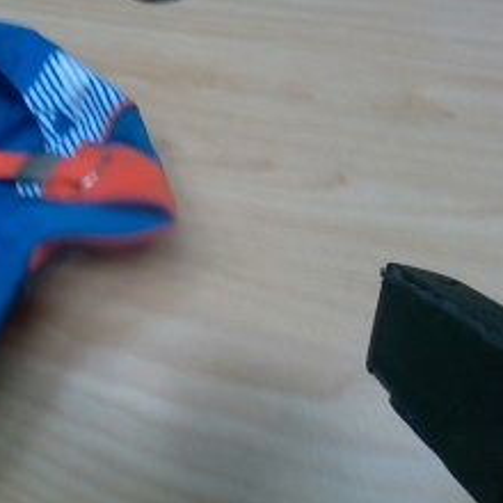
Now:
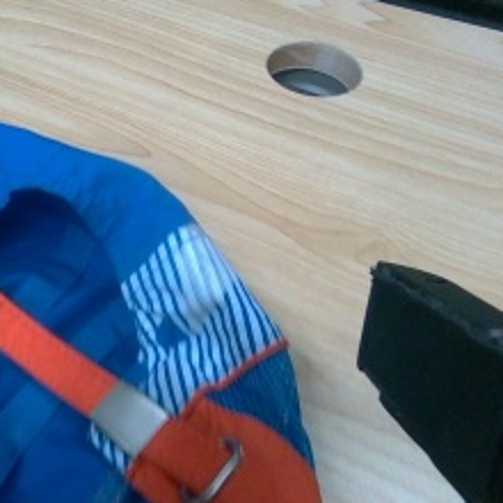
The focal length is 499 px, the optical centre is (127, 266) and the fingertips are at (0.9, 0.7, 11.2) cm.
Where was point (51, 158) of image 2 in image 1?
out of view
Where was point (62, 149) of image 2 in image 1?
out of view
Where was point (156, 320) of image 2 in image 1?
[52, 116]
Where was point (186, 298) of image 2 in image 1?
[66, 91]
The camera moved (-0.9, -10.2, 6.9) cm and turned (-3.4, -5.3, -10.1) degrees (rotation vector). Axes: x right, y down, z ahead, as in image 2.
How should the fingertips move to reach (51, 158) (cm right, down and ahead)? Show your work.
Same point in image 1: out of view, so can't triangulate
Depth by eye ≈ 16.3 cm
Right of the camera = (x - centre x) × depth / focal length = (51 - 127) × 16.3 / 499 = -2.5 cm
Down from the camera = (y - centre y) × depth / focal length = (158 - 266) × 16.3 / 499 = -3.5 cm
Offset = (right, down, depth) - fingertips = (-2.5, -3.5, 16.3) - (0.9, 0.7, 11.2) = (-3.4, -4.2, 5.1) cm
Between the fingers? no
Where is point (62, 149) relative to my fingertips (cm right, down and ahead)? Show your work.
Same point in image 1: out of view, so can't triangulate
Depth by eye ≈ 16.5 cm
Right of the camera = (x - centre x) × depth / focal length = (62 - 127) × 16.5 / 499 = -2.1 cm
Down from the camera = (y - centre y) × depth / focal length = (149 - 266) × 16.5 / 499 = -3.9 cm
Offset = (right, down, depth) - fingertips = (-2.1, -3.9, 16.5) - (0.9, 0.7, 11.2) = (-3.0, -4.6, 5.3) cm
Between the fingers? no
